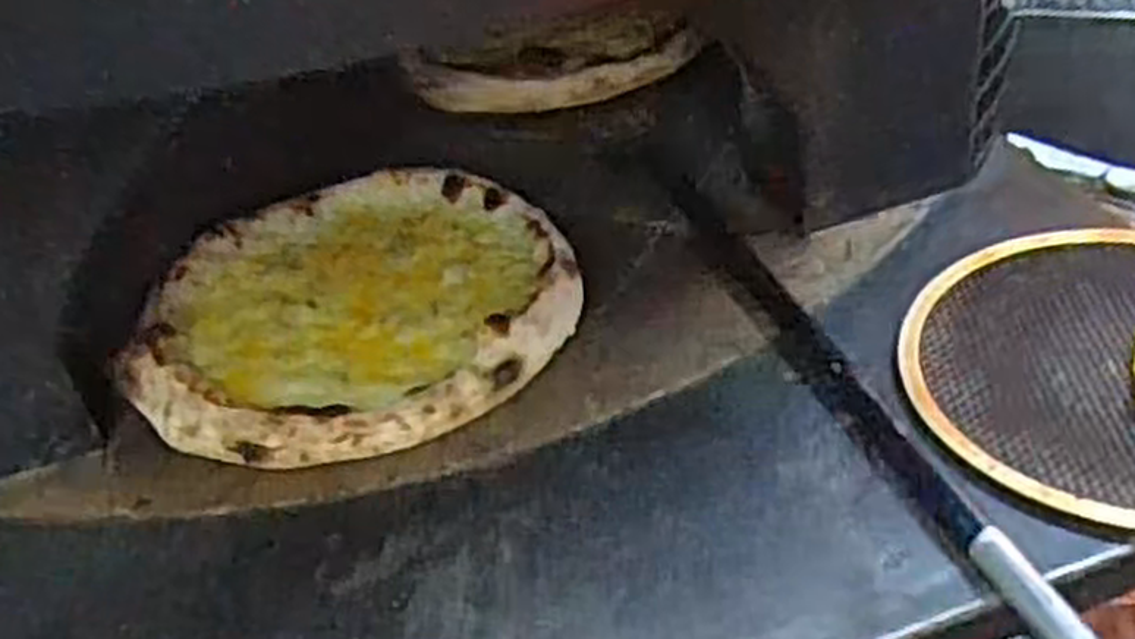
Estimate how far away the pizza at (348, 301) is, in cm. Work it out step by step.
Endpoints: (121, 395), (575, 251)
Physical size ≈ 30.5 cm
Size in the image = √((575 − 121)² + (395 − 251)²) = 476 px
Focal length ≈ 1170 px
Distance from the camera = focal length × physical size ÷ size in the image = 1170 × 30.5 ÷ 476 = 75.0 cm
